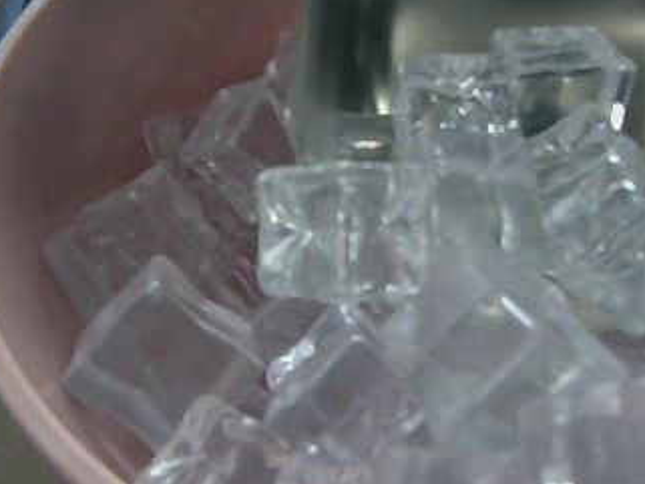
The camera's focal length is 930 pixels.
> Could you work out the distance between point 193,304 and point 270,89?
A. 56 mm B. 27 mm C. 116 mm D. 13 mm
A. 56 mm
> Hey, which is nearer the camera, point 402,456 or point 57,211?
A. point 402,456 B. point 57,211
A. point 402,456
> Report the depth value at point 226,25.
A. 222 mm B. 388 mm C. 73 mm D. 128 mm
A. 222 mm
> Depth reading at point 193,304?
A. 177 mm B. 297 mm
A. 177 mm
